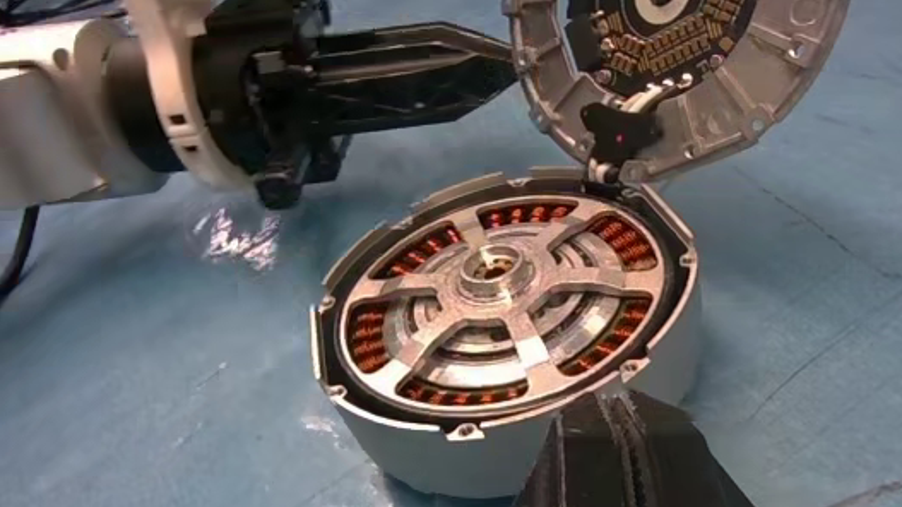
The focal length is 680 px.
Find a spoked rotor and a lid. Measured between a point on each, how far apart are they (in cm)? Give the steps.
Spoked rotor: at (500, 316), depth ≈ 16.0 cm
Lid: at (687, 35), depth ≈ 16.3 cm
Gap in the image plane ≈ 8.2 cm
Depth gap = 16.3 - 16.0 = 0.3 cm
Straight-line distance = sqrt(gap in the image plane^2 + depth gap^2) = sqrt(8.2^2 + 0.3^2) = 8.2 cm
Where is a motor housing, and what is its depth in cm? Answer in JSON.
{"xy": [504, 442], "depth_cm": 13.3}
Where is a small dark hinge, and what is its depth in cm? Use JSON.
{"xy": [615, 131], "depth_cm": 17.5}
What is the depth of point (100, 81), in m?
0.23
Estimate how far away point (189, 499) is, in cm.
18.9
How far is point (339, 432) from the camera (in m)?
0.19
